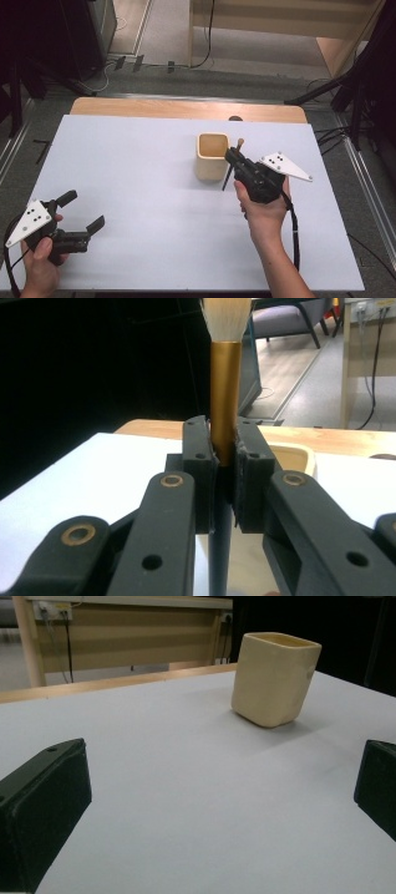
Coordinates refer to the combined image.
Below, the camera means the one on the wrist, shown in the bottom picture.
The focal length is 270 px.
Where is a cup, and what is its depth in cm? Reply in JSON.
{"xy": [275, 677], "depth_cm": 33.2}
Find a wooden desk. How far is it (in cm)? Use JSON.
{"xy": [131, 626], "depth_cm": 162.0}
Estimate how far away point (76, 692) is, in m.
0.468
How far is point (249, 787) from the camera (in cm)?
26.7
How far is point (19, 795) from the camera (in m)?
0.060
